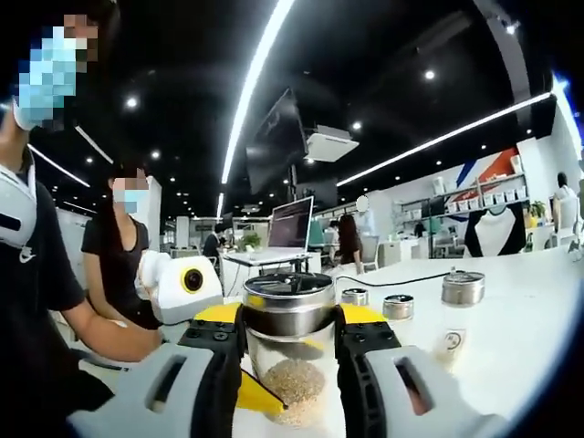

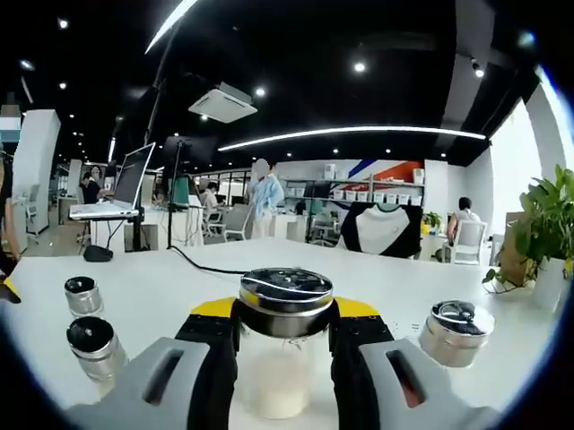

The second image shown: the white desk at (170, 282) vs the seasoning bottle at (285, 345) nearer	the seasoning bottle
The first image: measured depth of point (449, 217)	363.9 cm
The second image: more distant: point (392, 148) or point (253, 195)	point (392, 148)
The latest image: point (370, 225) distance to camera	92.7 cm
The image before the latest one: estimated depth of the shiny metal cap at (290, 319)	8.1 cm
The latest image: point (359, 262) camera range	63.5 cm
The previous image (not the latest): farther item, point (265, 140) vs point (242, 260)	point (265, 140)
